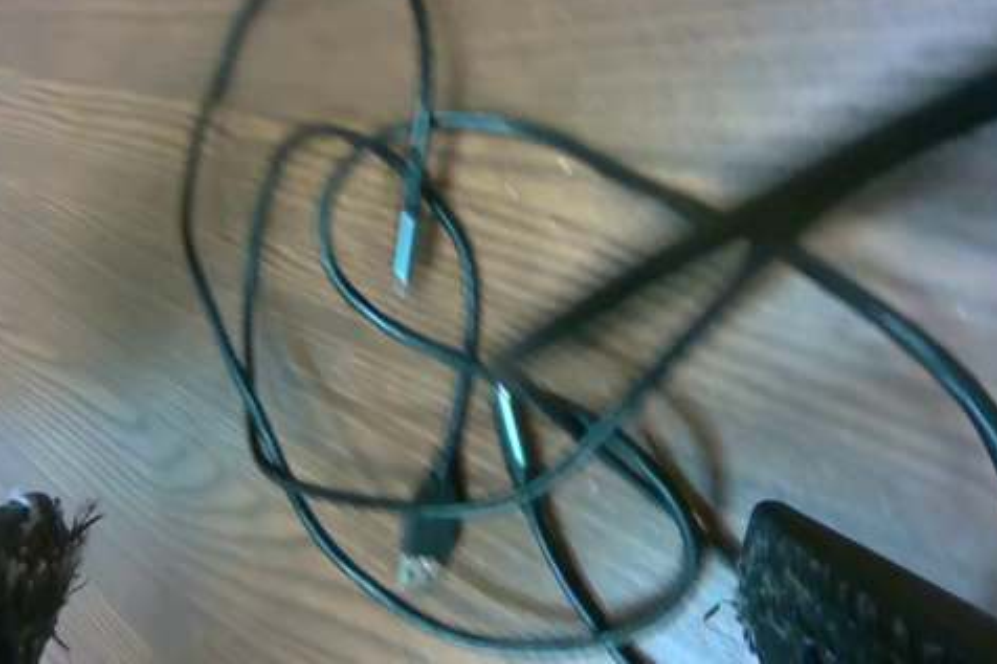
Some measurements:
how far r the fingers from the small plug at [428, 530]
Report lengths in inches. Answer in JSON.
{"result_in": 5.4}
